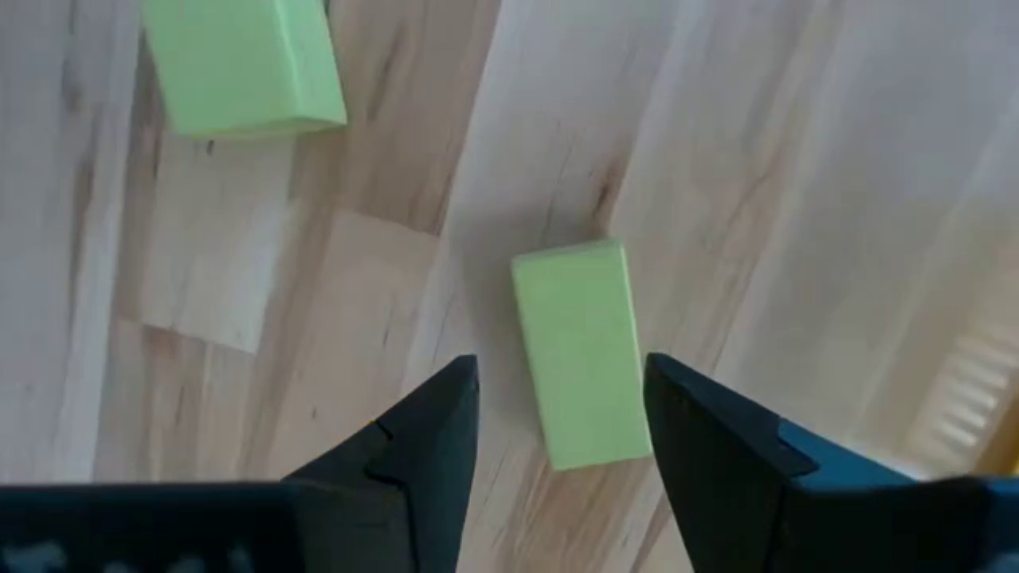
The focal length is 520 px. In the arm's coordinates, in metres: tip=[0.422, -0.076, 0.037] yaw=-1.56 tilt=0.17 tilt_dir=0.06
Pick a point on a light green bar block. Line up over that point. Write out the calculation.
Light green bar block: at (581, 374)
Where the gripper would land: (559, 338)
Gap right in the image: about 0.006 m
Gap up in the image: about -0.010 m
Image right, in the arm's axes = (cos(yaw), sin(yaw)) = (cos(-1.56), sin(-1.56)) = (0.011, -1.000)
Image up, in the arm's axes = (-sin(yaw), cos(yaw)) = (1.000, 0.011)
Move = gap right * image right + gap up * image up = 0.006 * (0.011, -1.000) + (-0.010) * (1.000, 0.011) = (-0.010, -0.006) m
Goal = tip + move = (0.422, -0.076) + (-0.010, -0.006) = (0.412, -0.082) m
Length of the move = sqrt((-0.010)^2 + (-0.006)^2) = 0.012 m
Lined up already (within 0.02 m)? 0.012 < 0.02, so yes
